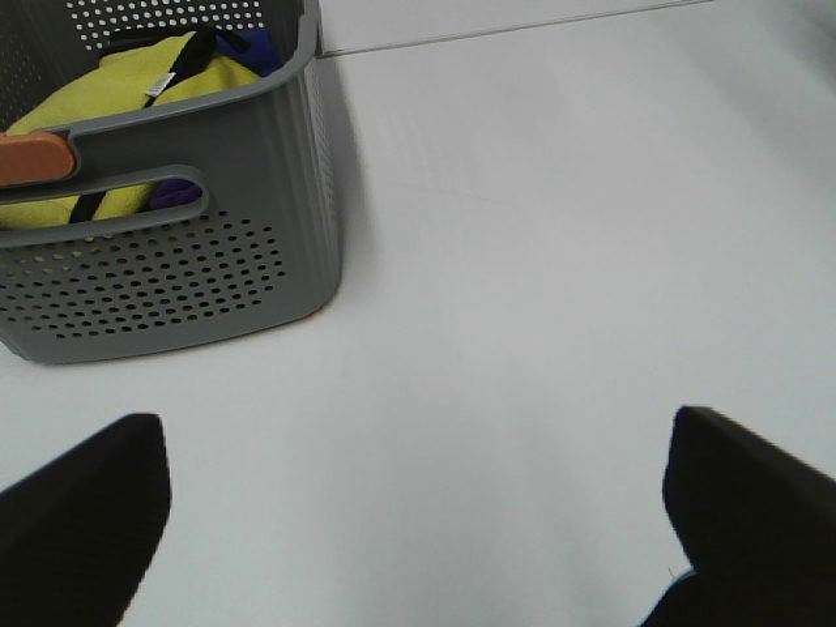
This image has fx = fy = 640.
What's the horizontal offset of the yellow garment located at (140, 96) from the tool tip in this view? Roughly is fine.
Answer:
7 in left
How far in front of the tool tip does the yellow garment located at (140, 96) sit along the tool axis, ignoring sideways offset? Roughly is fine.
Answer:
15 in
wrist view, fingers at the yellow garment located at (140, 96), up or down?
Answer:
up
